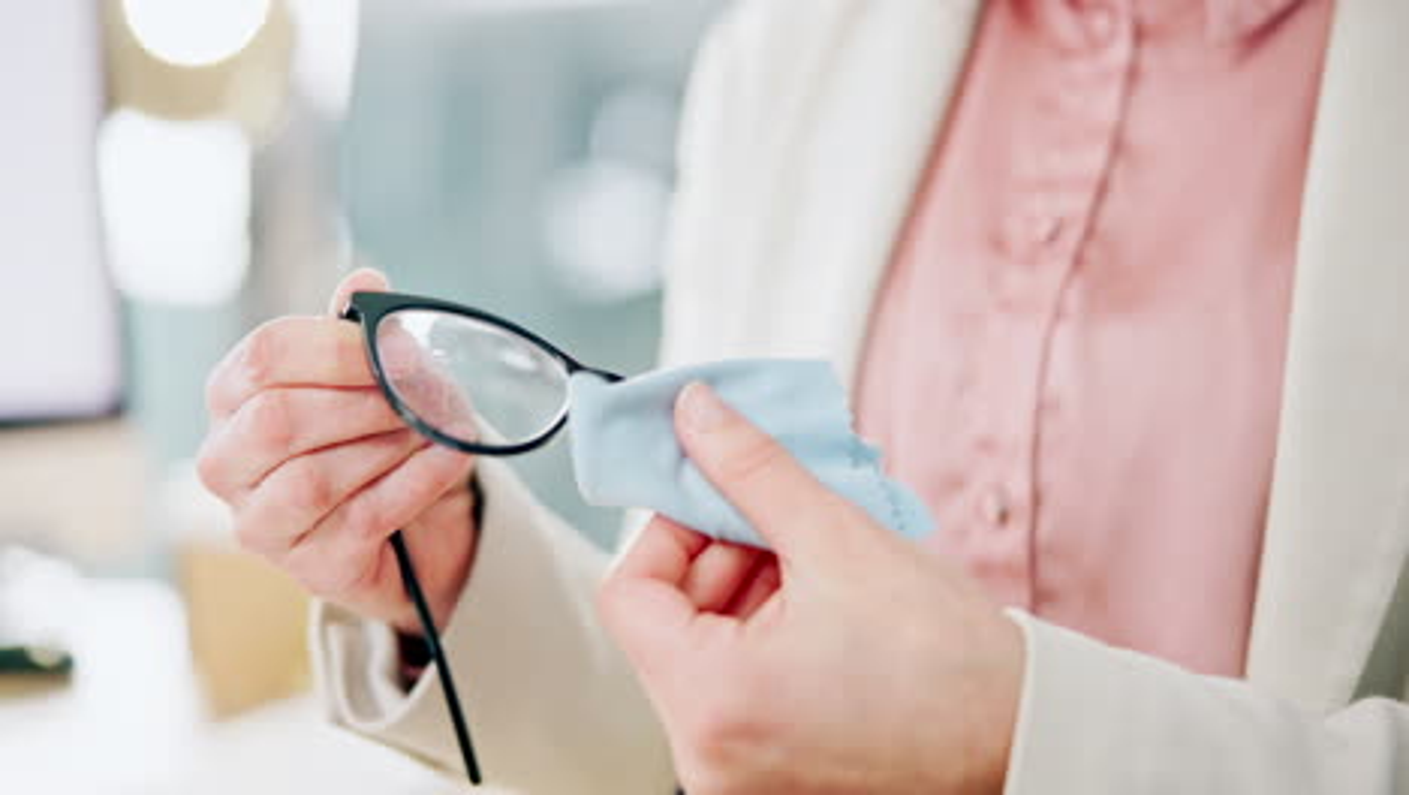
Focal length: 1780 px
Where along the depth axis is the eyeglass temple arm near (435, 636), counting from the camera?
approximately 44.1 cm
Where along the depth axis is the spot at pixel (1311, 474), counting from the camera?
approximately 43.2 cm
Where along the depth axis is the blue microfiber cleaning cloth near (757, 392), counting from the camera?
approximately 39.0 cm
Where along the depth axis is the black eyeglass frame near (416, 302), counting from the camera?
approximately 39.3 cm
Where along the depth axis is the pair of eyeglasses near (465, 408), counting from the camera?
approximately 40.3 cm
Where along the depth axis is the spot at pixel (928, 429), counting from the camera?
approximately 49.9 cm
